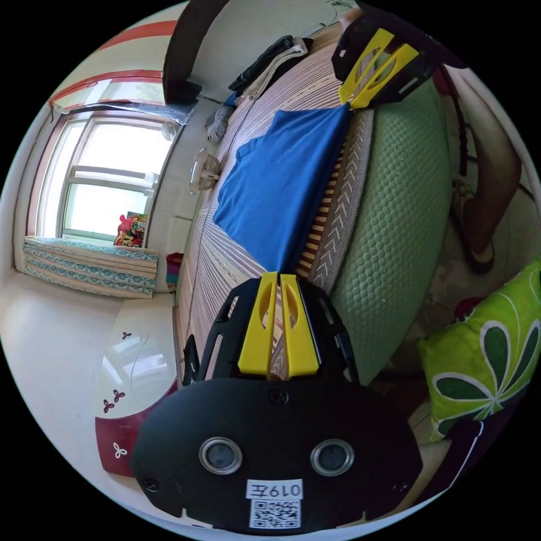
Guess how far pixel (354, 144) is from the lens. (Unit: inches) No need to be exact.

6 in.

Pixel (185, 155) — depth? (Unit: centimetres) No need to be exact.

178 cm.

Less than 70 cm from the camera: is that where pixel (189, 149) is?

No.

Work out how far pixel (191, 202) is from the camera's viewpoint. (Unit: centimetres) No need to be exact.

214 cm.

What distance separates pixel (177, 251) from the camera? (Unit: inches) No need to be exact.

92 in.

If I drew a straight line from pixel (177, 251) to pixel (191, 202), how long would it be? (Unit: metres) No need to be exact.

0.83 m.

